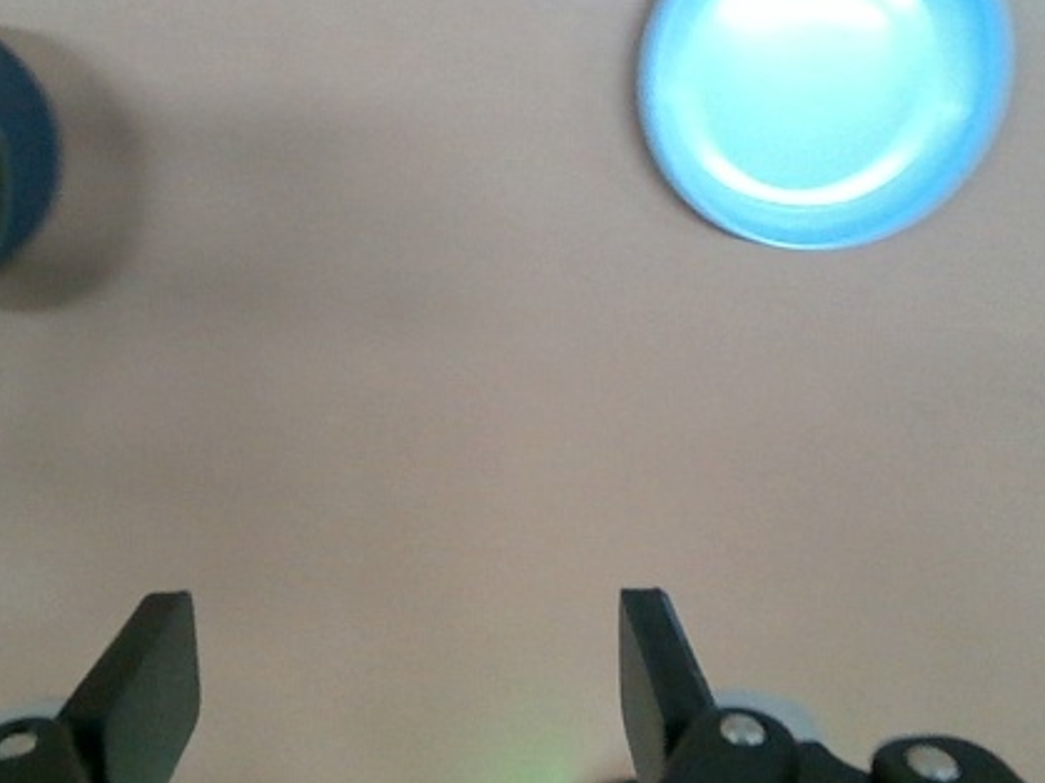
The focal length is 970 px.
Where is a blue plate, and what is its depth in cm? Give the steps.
Pixel: (826, 46)
Edge pixels: (642, 69), (1011, 69)
Apparent size = 1011 - 642 = 369 px
Physical size ≈ 20.5 cm
Distance from the camera = focal length * physical size / apparent size = 970 * 20.5 / 369 = 53.9 cm
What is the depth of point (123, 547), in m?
0.652
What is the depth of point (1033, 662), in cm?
65.2
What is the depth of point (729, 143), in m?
0.558
